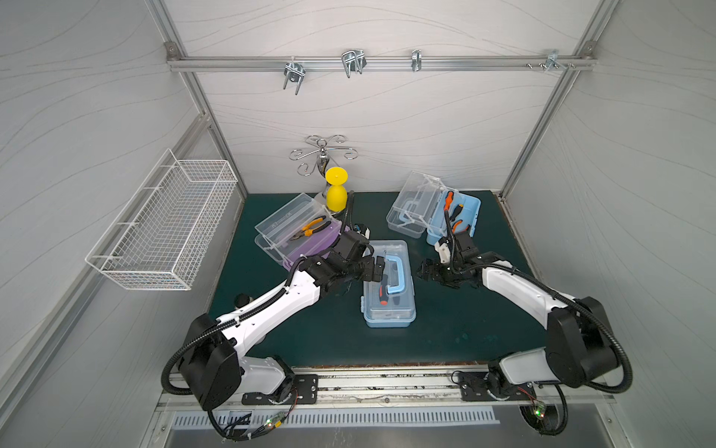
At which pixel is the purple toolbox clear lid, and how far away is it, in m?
(302, 221), 0.998 m
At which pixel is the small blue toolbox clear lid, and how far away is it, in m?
(414, 212), 1.039 m
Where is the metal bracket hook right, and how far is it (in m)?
(553, 57), 0.784 m
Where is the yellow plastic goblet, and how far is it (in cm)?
(337, 195), 98.4 cm
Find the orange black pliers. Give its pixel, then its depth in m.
(312, 227), 0.994 m
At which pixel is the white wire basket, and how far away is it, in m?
(162, 236), 0.695 m
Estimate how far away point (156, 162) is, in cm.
69.7
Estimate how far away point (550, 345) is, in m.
0.470
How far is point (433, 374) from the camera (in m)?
0.784
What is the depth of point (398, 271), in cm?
85.2
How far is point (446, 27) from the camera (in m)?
0.770
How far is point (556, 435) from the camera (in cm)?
68.6
